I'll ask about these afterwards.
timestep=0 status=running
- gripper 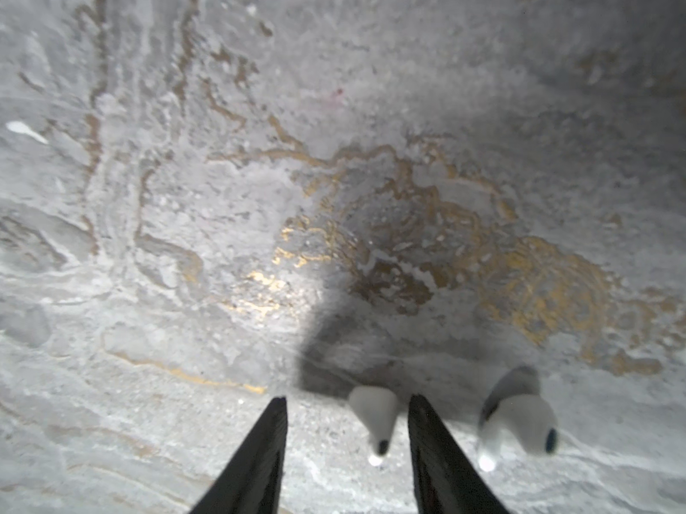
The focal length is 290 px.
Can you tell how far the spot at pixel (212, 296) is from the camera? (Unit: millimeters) 102 mm
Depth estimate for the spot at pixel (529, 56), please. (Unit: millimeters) 66 mm
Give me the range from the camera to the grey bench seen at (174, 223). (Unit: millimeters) 96 mm
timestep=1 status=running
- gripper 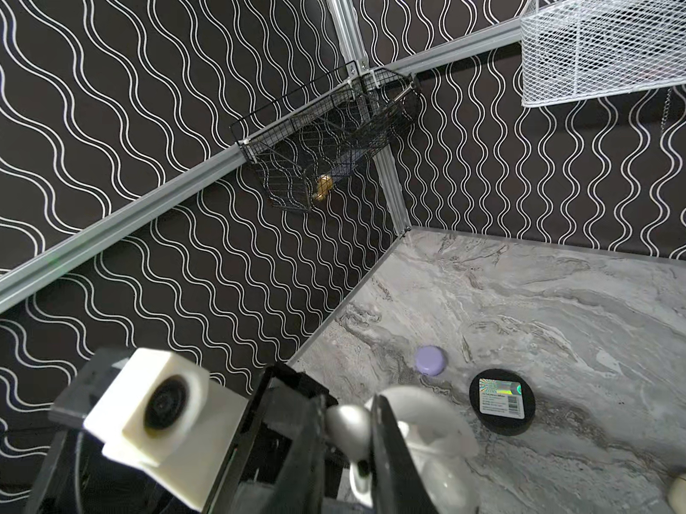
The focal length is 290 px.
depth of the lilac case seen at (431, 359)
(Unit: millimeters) 492 mm
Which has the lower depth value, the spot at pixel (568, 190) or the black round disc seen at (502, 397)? the black round disc seen at (502, 397)
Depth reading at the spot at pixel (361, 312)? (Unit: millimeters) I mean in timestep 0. 93 mm
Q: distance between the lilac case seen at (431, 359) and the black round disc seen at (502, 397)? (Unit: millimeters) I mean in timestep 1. 117 mm
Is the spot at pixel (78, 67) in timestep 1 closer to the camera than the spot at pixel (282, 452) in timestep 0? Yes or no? no
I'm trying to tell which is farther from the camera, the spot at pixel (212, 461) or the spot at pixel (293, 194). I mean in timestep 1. the spot at pixel (293, 194)
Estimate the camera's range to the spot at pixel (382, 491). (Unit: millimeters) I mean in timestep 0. 114 mm
